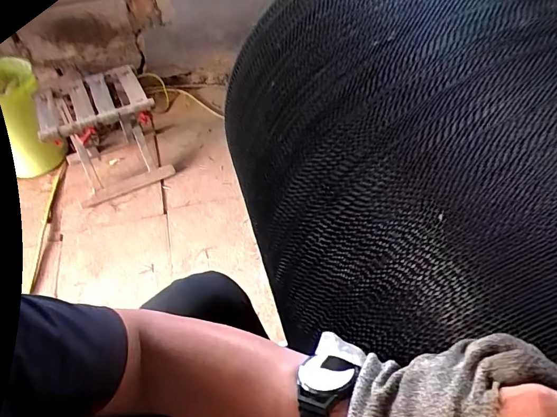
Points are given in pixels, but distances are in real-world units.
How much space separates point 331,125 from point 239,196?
2.567 ft

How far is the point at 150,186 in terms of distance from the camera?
1.28 m

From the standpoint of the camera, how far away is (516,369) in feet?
0.75

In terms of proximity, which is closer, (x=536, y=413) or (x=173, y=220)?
(x=536, y=413)

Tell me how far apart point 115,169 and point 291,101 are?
0.95 meters

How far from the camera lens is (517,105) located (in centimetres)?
37.0

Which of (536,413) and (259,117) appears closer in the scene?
(536,413)

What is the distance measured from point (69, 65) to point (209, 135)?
1.942 ft

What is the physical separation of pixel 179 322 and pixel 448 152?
0.29 metres

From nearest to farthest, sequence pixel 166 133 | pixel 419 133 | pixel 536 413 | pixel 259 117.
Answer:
pixel 536 413
pixel 419 133
pixel 259 117
pixel 166 133

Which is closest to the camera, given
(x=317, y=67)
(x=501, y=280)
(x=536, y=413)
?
(x=536, y=413)

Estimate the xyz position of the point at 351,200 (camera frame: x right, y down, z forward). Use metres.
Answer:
(0.074, -0.008, 0.430)

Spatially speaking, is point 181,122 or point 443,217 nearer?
point 443,217

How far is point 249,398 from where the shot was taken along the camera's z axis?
0.34 meters

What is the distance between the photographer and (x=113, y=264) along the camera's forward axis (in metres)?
1.12

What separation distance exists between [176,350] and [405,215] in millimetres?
233

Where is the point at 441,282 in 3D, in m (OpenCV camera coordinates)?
(0.131, 0.059, 0.339)

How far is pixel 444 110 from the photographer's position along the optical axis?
401 millimetres

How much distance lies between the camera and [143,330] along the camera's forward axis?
37.5 centimetres

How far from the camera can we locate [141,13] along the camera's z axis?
1.48m

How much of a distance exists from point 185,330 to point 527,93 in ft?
1.22

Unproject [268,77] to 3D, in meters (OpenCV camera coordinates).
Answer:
(-0.014, -0.183, 0.591)

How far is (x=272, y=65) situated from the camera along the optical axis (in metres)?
0.60
